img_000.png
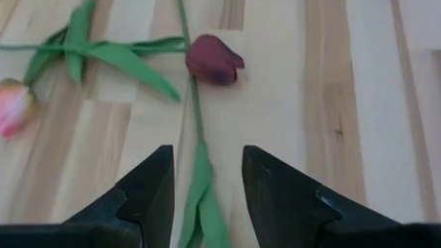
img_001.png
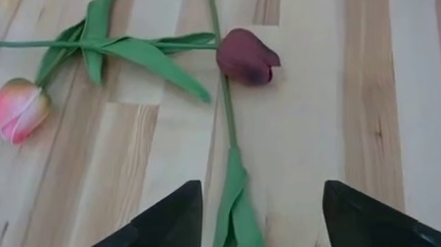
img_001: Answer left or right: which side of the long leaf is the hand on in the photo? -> right
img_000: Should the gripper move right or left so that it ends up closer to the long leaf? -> left
